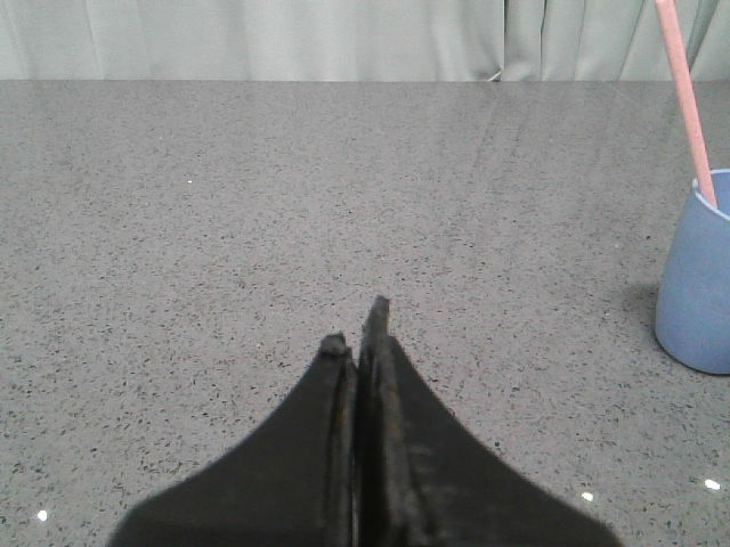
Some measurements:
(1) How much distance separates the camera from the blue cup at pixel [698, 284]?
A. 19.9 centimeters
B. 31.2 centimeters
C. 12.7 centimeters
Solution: B
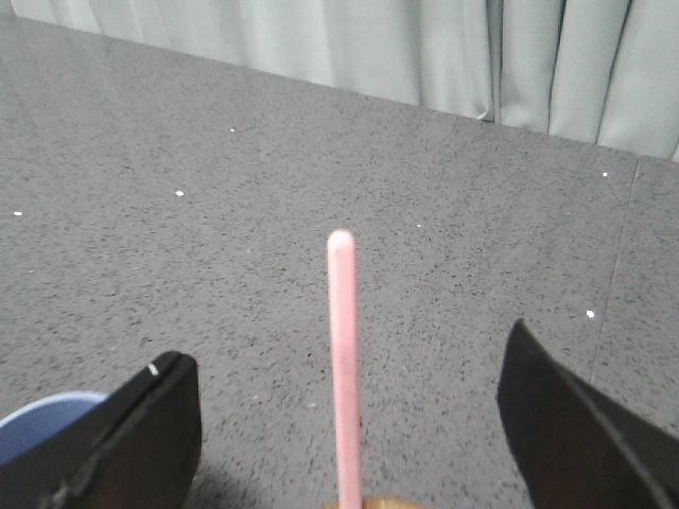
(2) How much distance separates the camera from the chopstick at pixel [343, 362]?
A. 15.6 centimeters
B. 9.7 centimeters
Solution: A
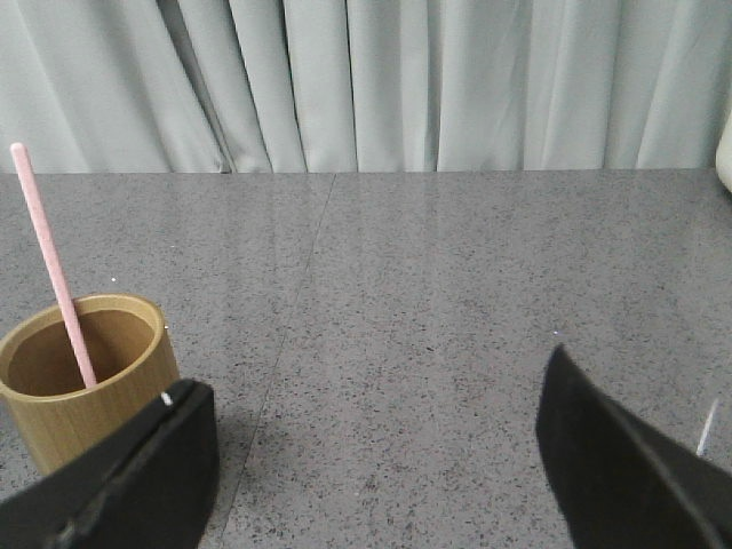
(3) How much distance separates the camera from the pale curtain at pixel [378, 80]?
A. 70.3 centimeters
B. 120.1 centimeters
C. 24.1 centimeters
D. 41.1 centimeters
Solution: A
